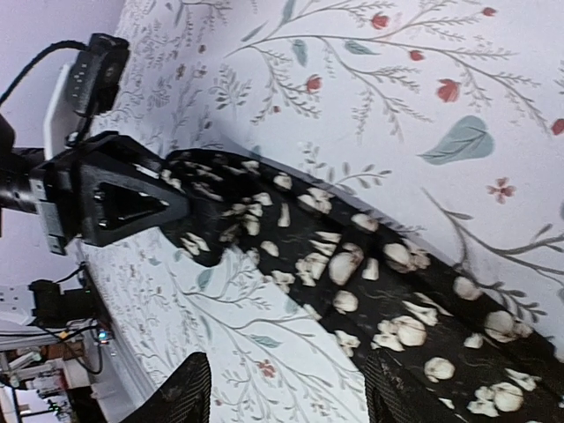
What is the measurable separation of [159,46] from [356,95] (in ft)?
0.96

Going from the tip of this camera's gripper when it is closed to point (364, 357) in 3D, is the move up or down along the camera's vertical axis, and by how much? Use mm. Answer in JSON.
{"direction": "down", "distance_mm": 20}

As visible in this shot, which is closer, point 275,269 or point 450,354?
point 450,354

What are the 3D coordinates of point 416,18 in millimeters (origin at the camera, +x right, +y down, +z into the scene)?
(67, -96, 120)

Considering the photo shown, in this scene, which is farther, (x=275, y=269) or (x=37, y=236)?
(x=37, y=236)

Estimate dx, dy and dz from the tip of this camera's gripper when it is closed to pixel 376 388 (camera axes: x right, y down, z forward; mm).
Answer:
(28, 3, -14)

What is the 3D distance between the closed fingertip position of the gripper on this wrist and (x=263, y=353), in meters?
0.11

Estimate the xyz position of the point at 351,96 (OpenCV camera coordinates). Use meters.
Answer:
(0.035, -0.059, 0.147)

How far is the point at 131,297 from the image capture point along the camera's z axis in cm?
36.0

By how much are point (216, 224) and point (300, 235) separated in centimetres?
5.2

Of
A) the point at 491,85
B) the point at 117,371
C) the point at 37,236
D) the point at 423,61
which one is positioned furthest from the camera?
the point at 37,236

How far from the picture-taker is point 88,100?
6.07 inches

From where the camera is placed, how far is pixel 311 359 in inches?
6.46

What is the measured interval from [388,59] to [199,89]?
17.1 cm

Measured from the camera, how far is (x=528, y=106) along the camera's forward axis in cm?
9.0

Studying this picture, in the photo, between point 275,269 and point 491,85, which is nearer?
point 491,85

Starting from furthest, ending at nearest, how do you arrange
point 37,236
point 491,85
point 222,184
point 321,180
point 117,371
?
point 37,236 > point 117,371 > point 222,184 > point 321,180 > point 491,85

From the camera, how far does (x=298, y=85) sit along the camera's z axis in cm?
17.1

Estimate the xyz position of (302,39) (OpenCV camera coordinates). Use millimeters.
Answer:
(12, -107, 168)

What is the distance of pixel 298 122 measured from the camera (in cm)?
17.1

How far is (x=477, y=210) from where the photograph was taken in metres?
0.11

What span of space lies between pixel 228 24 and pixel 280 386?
0.28 m

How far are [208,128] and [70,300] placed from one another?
1.555ft

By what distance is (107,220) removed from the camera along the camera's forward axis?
7.16 inches

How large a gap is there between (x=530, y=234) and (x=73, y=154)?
256 millimetres

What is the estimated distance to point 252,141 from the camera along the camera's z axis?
0.646 feet

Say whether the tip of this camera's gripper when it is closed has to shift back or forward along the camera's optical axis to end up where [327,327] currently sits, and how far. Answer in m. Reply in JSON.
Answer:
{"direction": "forward", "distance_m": 0.055}
